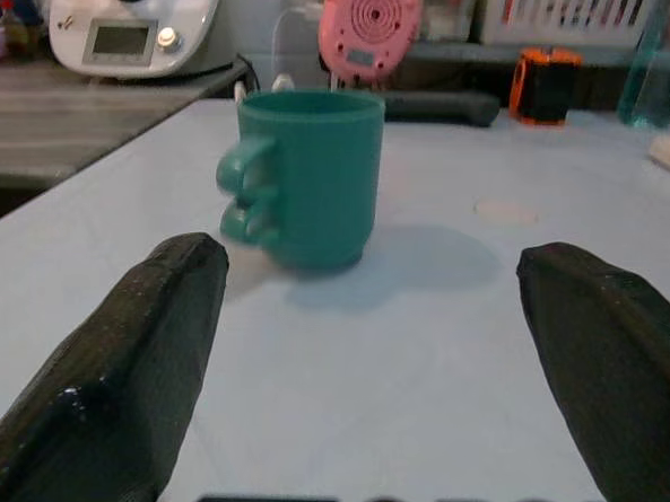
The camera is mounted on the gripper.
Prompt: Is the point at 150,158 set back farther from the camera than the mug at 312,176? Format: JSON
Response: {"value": true}

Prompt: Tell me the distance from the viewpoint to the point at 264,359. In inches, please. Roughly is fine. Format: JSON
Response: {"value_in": 9}

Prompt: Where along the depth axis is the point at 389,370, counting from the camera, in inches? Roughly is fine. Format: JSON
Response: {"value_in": 8}

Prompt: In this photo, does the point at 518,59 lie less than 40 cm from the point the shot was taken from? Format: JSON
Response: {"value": false}

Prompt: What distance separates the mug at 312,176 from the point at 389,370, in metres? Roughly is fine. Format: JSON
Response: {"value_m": 0.10}

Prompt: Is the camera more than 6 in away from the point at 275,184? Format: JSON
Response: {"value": true}

